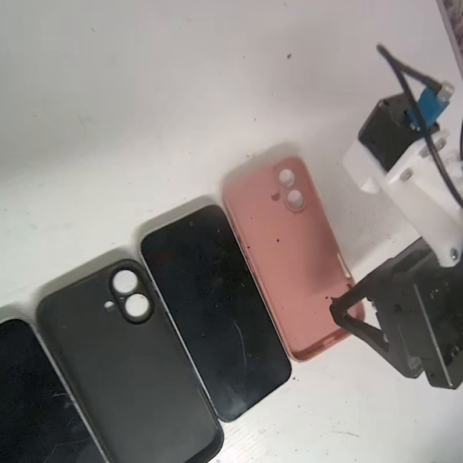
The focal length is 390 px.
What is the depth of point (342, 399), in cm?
34.6
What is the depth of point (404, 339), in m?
0.23
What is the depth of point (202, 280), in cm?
29.9
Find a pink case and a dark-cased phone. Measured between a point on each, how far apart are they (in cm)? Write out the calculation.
Pink case: pixel (290, 245), depth ~ 33.3 cm
Dark-cased phone: pixel (193, 256), depth ~ 29.6 cm
Difference across the image ~ 7.7 cm
Depth difference = 33.3 - 29.6 = 3.7 cm
Total distance = sqrt(difference across the image**2 + depth difference**2) = sqrt(7.7**2 + 3.7**2) = 8.5 cm
